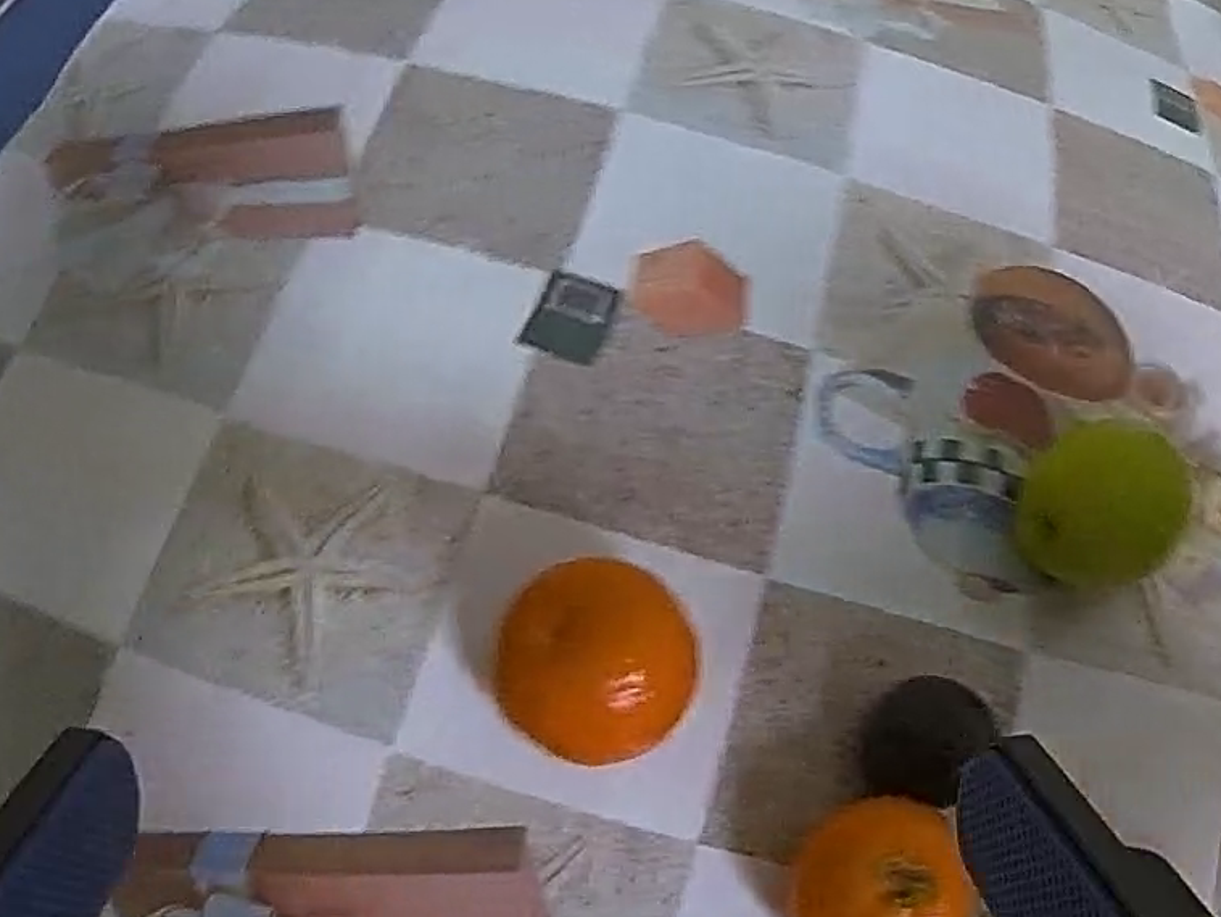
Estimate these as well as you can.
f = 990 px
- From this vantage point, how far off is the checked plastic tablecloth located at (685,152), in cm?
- 26.5 cm
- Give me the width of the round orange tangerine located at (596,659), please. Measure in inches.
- 1.5 in
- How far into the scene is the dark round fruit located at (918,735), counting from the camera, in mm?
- 179 mm
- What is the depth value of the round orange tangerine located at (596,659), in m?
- 0.173 m
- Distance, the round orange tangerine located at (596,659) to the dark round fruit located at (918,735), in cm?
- 6.7 cm
